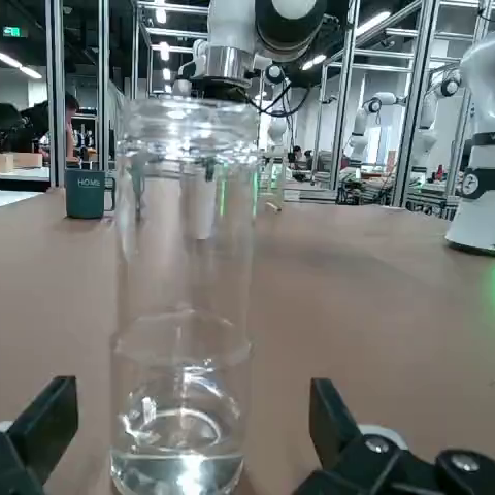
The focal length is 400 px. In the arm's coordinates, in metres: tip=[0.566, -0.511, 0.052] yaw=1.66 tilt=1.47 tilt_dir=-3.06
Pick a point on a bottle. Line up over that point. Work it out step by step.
Bottle: pixel (187, 152)
Spot straight below the gripper: (196, 382)
Offset right in the image ~ -0.007 m
Offset up in the image ~ 0.003 m
Image right, in the arm's axes = (cos(yaw), sin(yaw)) = (cos(1.66), sin(1.66)) = (-0.089, 0.996)
Image up, in the arm's axes = (-sin(yaw), cos(yaw)) = (-0.996, -0.089)
Move = offset right * image right + offset up * image up = -0.007 * (-0.089, 0.996) + 0.003 * (-0.996, -0.089) = (-0.002, -0.007) m
Goal = tip + move = (0.566, -0.511) + (-0.002, -0.007) = (0.564, -0.518) m
Distance to move = sqrt((-0.002)**2 + (-0.007)**2) = 0.007 m
Lined up before the move (within 0.02 m)? 0.007 < 0.02, so yes
